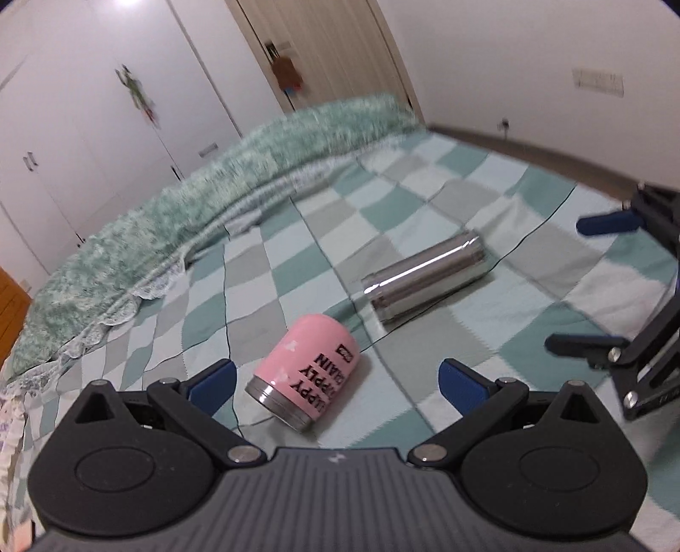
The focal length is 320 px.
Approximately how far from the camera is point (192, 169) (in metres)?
1.75

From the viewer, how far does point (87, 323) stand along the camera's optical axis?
0.75m

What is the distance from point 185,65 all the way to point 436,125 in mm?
1779

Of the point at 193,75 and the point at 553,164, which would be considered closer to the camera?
the point at 553,164

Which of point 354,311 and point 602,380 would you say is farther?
point 354,311

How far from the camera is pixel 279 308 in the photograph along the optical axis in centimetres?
49.6

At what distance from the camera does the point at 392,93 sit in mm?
1952

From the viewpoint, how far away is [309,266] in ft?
1.82

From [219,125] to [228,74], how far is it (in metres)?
0.33

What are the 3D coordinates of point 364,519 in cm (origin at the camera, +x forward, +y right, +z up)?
(4.2, 0.4, -3.9)

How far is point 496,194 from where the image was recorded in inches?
18.15

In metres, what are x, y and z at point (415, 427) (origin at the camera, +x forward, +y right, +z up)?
(0.275, 0.073, -0.138)

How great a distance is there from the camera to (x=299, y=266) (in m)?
0.56

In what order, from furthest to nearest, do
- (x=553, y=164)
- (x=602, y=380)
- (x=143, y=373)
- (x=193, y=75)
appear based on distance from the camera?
(x=193, y=75), (x=553, y=164), (x=143, y=373), (x=602, y=380)

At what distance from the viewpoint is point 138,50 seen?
122.4 centimetres

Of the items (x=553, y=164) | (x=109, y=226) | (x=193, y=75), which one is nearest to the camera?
(x=109, y=226)

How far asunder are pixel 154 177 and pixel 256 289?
1.65 metres

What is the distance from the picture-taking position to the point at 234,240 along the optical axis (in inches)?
29.35

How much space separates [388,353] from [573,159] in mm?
1582

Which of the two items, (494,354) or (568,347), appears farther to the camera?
(494,354)

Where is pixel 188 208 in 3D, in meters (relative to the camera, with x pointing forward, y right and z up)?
(0.805, -0.420, 0.210)

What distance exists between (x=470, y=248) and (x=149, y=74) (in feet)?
6.62

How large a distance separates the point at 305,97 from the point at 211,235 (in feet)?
4.85
